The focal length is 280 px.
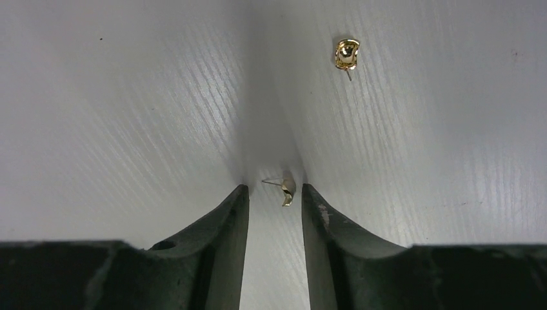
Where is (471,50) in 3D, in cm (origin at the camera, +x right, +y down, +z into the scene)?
(8.0, -4.4, 11.5)

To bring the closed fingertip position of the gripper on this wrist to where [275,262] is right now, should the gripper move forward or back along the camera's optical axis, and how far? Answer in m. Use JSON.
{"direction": "forward", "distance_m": 0.027}

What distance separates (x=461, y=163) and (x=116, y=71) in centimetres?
17.0

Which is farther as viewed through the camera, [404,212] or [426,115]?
[404,212]

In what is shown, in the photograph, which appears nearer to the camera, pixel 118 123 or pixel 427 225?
pixel 118 123

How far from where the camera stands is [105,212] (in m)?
0.160

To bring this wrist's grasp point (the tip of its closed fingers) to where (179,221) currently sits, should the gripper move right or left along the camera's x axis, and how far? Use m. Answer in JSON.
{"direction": "left", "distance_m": 0.056}

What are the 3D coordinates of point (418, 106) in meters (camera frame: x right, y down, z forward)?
(0.064, -0.022, 0.126)

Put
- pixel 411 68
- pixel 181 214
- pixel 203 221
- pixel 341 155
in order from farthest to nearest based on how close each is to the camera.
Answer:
pixel 181 214, pixel 341 155, pixel 411 68, pixel 203 221

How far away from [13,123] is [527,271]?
19.0cm

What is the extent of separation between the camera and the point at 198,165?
0.143m

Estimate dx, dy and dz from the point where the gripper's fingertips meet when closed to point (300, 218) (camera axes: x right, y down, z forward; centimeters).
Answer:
(1.5, 1.7, 1.0)

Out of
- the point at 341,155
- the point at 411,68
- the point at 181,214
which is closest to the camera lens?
the point at 411,68

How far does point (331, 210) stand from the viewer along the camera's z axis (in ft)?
0.345

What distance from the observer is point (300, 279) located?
0.603ft

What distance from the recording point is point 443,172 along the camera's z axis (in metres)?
0.143

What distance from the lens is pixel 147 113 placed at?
0.131 m

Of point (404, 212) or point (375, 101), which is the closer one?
point (375, 101)

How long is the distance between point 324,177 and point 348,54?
0.201 feet

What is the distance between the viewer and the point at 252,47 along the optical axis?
11.6cm

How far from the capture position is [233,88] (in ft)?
0.407

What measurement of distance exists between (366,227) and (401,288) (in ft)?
0.437

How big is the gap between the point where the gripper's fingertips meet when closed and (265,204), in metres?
0.011

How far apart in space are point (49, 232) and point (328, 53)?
19.1 cm

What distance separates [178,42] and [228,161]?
0.059m

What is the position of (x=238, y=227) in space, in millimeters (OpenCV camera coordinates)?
(-14, 26, 100)

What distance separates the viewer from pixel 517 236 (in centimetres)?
16.3
